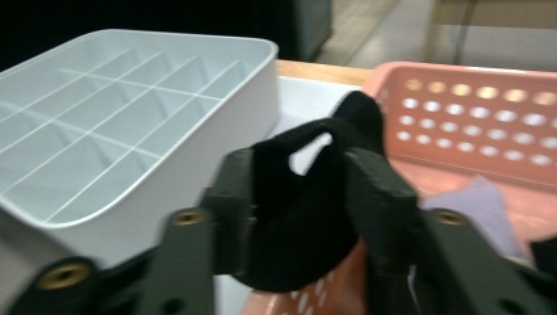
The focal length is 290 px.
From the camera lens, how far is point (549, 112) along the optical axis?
0.18m

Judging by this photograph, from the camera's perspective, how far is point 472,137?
8.21 inches

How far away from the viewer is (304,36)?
151.6 centimetres

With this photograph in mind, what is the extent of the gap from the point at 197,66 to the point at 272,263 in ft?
0.99

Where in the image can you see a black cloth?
[309,217]

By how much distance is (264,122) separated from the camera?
28.3cm

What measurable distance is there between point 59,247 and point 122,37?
0.29 meters

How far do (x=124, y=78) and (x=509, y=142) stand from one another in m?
0.38

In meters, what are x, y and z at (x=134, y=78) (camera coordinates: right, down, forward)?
(-0.174, -0.096, 0.345)

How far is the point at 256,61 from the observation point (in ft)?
0.99

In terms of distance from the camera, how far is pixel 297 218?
11.0 centimetres

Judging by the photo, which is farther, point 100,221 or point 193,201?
point 193,201

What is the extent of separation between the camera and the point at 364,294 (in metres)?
0.17

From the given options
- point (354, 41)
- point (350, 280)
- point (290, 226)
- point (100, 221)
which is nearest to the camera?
point (290, 226)

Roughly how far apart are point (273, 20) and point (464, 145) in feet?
4.30

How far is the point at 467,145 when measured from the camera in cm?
21.4

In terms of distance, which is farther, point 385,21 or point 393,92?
point 385,21

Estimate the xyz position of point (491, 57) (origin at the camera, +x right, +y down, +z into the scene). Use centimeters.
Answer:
(115.6, -54.1, 152.8)
